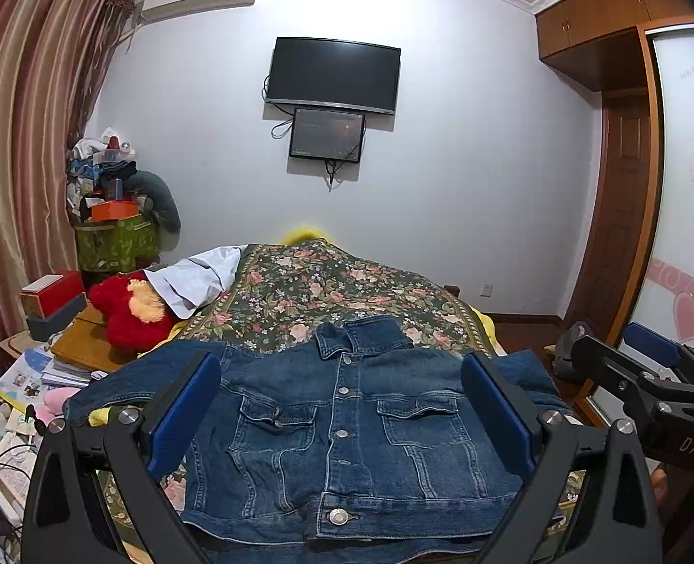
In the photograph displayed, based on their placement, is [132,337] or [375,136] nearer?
[132,337]

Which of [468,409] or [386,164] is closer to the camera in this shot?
[468,409]

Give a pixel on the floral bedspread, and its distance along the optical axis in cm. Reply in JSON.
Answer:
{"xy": [340, 292], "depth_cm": 94.5}

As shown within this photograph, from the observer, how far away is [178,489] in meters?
0.29

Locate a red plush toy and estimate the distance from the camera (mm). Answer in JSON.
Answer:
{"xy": [132, 312], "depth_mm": 582}

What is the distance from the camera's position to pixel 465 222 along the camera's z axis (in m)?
1.82

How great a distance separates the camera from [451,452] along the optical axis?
0.29 meters

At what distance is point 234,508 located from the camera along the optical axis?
25.4cm

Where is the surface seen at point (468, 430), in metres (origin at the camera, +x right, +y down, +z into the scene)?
(0.181, 0.222, 0.377)

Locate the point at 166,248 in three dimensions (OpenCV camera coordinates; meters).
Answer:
(-1.229, -0.216, 1.749)

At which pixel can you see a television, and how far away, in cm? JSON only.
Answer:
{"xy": [333, 75], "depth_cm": 138.8}

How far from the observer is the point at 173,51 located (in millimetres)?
1261

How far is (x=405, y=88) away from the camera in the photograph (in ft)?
4.87

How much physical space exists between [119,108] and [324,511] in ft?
7.85

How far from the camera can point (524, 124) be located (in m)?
1.58

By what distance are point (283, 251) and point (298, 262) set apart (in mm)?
96

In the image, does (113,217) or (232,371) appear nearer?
(232,371)

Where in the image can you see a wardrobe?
(688,200)

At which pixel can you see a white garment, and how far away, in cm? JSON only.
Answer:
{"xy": [200, 278], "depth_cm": 81.1}

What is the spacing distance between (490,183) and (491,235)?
1.192 ft

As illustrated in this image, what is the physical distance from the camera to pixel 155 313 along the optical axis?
2.063 ft

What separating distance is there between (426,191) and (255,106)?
3.808ft

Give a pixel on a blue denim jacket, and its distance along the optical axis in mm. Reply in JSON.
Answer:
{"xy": [345, 437], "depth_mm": 380}
